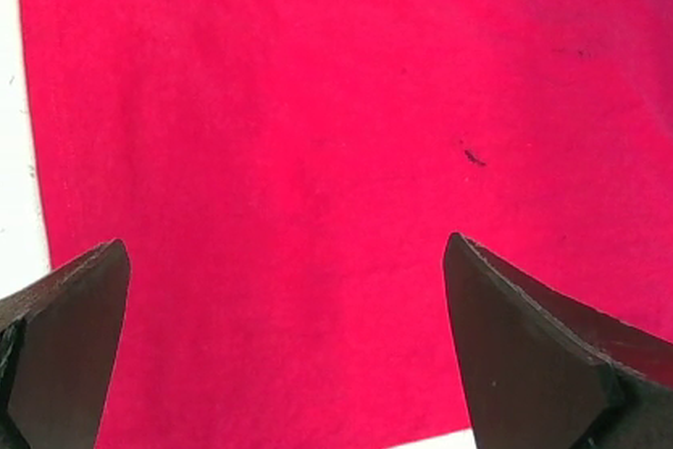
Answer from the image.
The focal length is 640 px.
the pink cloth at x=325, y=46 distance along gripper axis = 25.3 cm.
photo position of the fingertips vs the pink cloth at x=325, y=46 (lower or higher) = Lower.
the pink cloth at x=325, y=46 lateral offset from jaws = 2.6 cm right.
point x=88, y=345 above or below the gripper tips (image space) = Below.
